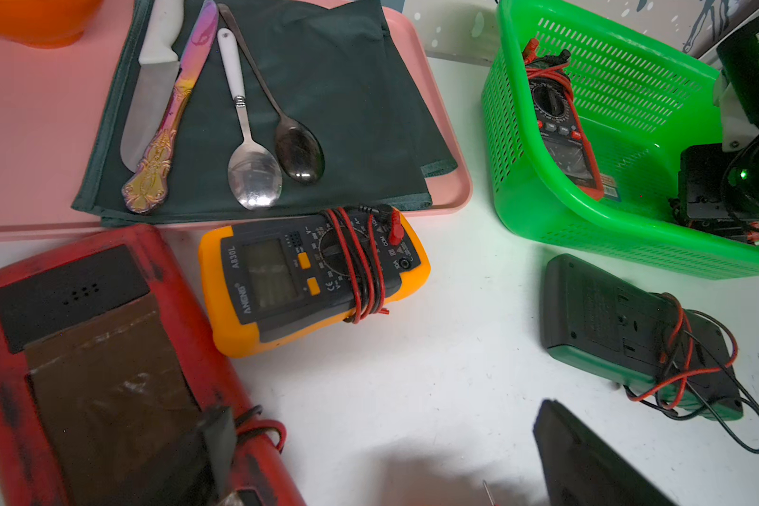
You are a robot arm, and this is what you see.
gripper to the yellow multimeter seen at <275, 277>: go left or go right?

left

Compute the distance along the gripper's forward axis from the finger tips to the yellow multimeter seen at <275, 277>.

9.1 cm

Is the pink tray seen at <19, 99> right of the gripper or left of it?

left

How much further along its pointing direction must the tool tip go to reach the level of the pink tray seen at <19, 99>?

17.7 cm

